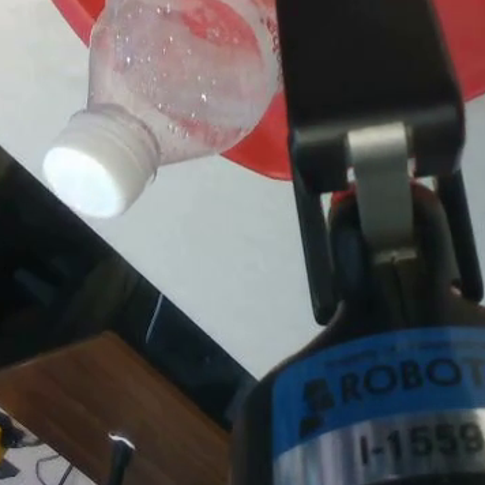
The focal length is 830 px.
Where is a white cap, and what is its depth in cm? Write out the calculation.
Position in the image: (101, 162)
Endpoints: (71, 208), (127, 124)
Apparent size = √((127 - 71)² + (208 - 124)²) = 101 px
Physical size ≈ 3.4 cm
Depth = focal length · physical size / apparent size = 830 · 3.4 / 101 = 27.9 cm
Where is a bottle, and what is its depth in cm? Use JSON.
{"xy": [183, 68], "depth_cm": 27.3}
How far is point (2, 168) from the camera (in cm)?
176.5
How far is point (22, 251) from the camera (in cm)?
201.3
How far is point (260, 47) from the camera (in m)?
0.289
